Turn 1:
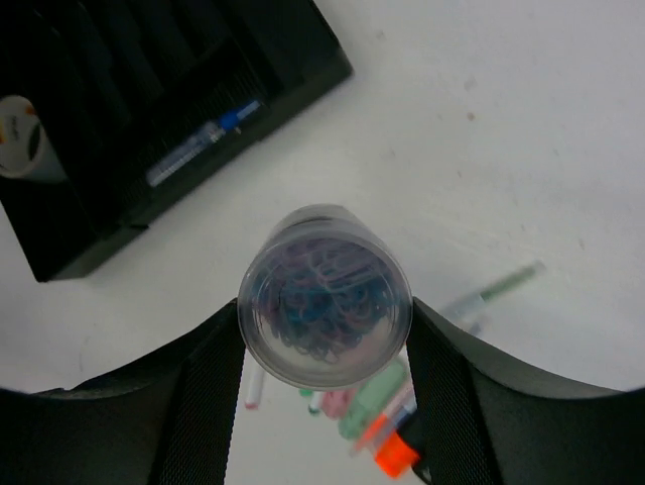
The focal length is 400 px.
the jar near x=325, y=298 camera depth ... 0.14 metres
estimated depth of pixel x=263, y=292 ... 0.13 metres
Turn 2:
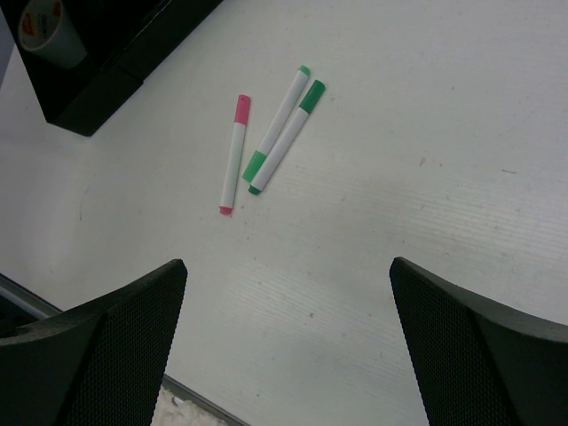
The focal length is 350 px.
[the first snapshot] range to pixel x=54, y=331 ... 0.45 metres
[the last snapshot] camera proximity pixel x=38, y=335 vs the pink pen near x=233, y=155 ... Pixel x=38, y=335
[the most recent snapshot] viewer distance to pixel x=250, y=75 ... 0.36 metres
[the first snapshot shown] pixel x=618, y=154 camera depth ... 0.30 metres
